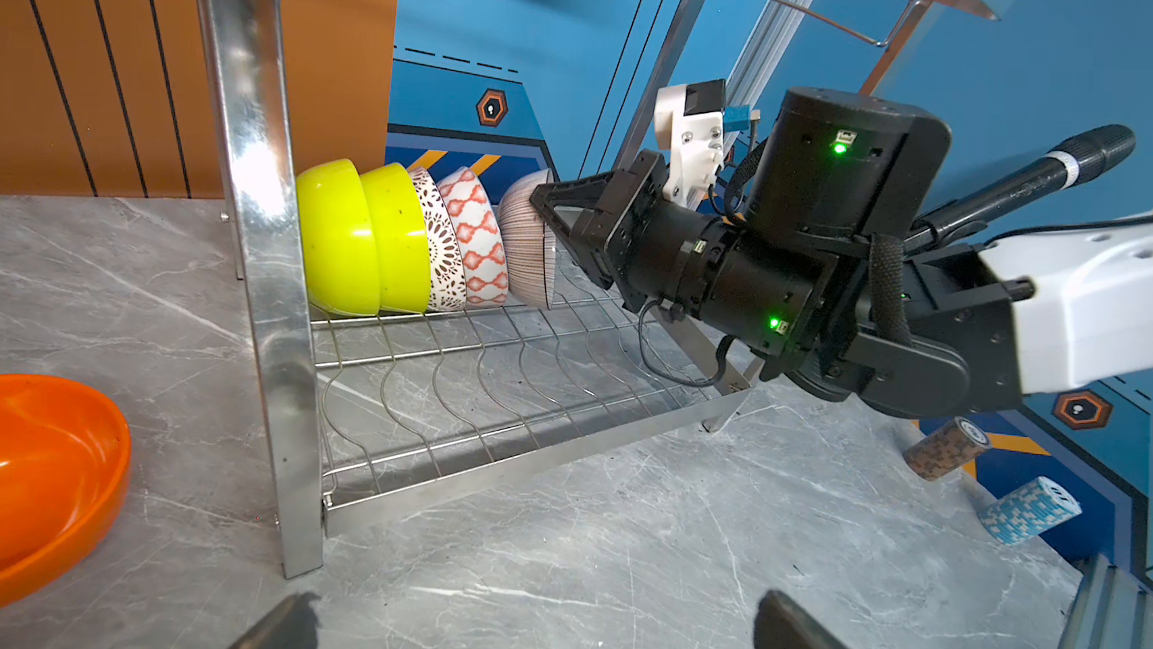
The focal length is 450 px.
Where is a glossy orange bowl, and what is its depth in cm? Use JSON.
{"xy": [14, 444], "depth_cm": 23.3}
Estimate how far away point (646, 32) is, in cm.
63.5
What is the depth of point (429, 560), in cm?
29.3
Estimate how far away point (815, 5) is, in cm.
68.4
